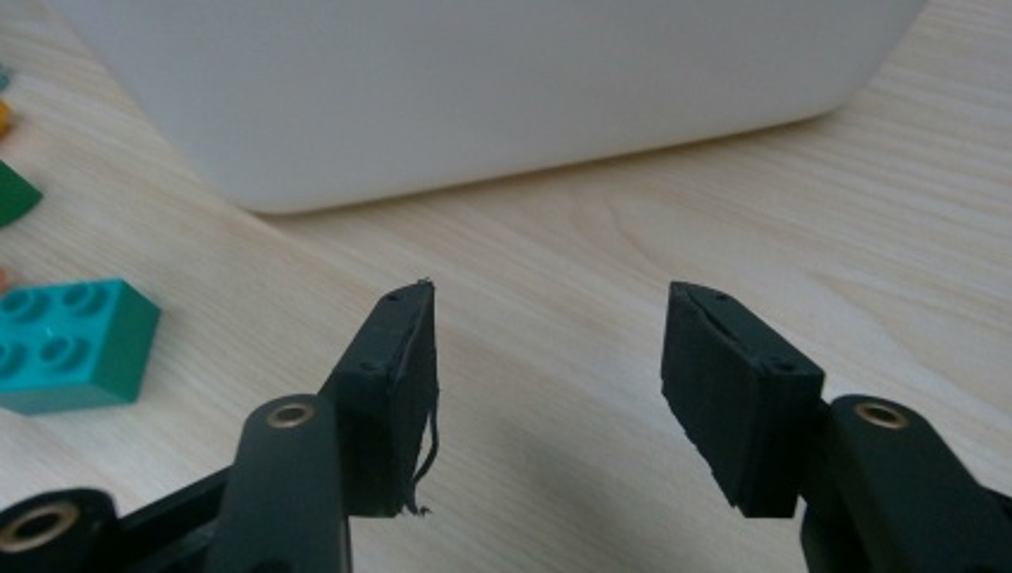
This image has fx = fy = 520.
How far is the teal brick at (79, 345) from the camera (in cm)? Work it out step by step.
Actual size ≈ 3.5 cm
Edges: (79, 282), (79, 409)
Size in pixels = 409 - 282 = 127 px
Depth = focal length × actual size / size in pixels = 520 × 3.5 / 127 = 14.3 cm
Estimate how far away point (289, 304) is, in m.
0.163
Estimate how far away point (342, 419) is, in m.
0.072
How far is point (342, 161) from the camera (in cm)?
16.0
